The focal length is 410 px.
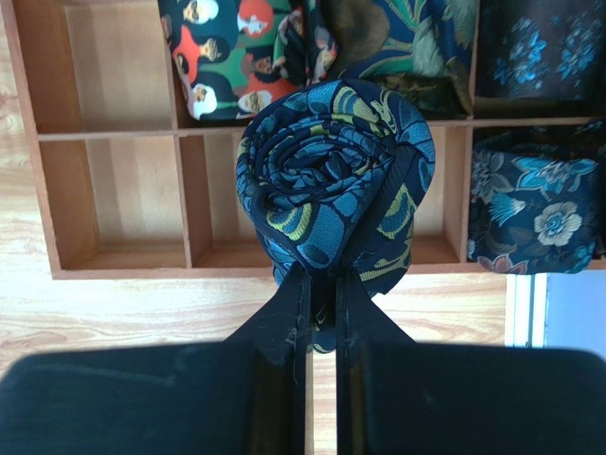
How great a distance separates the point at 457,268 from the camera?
0.798ft

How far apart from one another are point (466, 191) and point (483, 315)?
118mm

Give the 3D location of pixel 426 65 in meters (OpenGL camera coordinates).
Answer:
(0.059, 0.077, -0.189)

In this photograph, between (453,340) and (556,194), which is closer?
(556,194)

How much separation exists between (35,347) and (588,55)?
425 mm

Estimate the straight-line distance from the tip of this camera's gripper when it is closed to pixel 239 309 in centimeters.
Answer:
18.0

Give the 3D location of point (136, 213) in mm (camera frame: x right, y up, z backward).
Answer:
(-120, 10, -302)

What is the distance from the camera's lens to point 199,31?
0.659 feet

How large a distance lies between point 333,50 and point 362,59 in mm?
17

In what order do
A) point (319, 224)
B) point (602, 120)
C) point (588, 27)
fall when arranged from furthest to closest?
point (602, 120) > point (588, 27) > point (319, 224)

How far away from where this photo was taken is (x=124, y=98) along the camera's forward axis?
0.924 feet

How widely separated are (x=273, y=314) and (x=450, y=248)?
19.4 cm

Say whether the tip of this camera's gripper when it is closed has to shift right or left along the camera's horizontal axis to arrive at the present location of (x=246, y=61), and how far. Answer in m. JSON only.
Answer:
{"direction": "left", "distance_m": 0.037}

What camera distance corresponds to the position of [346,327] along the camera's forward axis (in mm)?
87

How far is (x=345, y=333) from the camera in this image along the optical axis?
0.084 meters

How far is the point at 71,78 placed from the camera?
279 millimetres

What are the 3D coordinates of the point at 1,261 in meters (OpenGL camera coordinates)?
(-0.228, -0.026, -0.320)

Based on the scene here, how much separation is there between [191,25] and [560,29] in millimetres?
178

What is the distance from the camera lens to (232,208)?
0.295 metres

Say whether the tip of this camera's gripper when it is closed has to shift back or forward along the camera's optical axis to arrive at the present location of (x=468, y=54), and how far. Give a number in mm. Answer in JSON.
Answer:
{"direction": "forward", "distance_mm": 47}

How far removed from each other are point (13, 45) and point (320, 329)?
250 millimetres

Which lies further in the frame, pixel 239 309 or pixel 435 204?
pixel 239 309

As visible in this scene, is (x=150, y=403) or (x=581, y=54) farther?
(x=581, y=54)

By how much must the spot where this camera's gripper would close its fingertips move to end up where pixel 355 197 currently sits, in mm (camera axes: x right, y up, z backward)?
(7, 26, 28)

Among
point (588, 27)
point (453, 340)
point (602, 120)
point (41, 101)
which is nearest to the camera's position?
point (588, 27)

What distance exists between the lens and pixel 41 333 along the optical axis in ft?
1.091

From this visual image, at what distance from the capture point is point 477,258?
23.5cm
